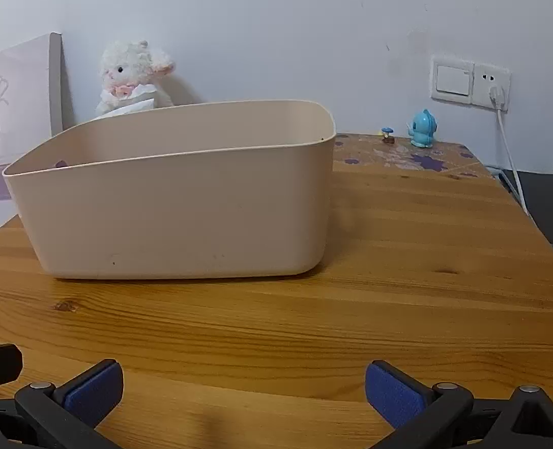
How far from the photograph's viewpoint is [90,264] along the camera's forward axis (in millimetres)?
301

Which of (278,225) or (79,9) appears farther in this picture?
(79,9)

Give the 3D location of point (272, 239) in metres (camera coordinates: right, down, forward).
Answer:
(-0.003, 0.011, 0.282)

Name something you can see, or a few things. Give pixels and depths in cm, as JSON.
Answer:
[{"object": "small blue figurine", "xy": [424, 126], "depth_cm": 65.0}]

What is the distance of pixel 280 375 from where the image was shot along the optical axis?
0.228 meters

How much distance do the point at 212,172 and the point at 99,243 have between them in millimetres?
119

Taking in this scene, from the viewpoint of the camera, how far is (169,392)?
21.4cm

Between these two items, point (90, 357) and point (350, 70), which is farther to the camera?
point (350, 70)

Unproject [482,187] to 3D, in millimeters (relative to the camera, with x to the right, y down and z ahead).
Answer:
(305, -63, 505)

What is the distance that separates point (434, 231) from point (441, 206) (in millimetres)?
74

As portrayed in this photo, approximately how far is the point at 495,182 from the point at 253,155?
18.15 inches

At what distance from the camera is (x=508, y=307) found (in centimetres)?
27.4

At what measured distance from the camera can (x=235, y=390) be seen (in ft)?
0.713

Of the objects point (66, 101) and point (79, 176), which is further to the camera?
point (66, 101)

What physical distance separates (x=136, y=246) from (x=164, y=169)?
0.075 metres

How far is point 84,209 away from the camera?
26.8cm

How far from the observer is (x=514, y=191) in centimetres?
59.8

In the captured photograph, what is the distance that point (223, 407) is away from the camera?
8.09 inches
